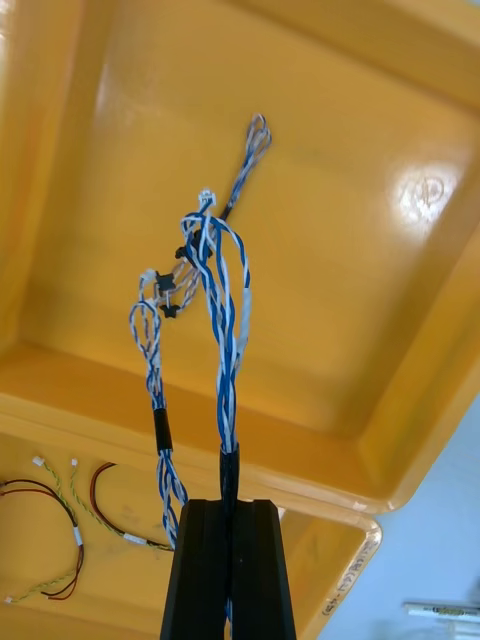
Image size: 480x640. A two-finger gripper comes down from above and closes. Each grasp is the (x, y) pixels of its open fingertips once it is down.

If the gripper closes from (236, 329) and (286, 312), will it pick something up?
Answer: No

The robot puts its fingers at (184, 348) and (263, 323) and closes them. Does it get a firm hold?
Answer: Yes

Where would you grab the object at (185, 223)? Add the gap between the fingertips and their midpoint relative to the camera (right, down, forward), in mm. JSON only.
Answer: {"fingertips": [[194, 346], [252, 326]], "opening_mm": 30, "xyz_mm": [-4, 8, 192]}

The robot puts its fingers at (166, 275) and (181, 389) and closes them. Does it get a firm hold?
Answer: No

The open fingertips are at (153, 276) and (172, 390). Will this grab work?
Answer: Yes

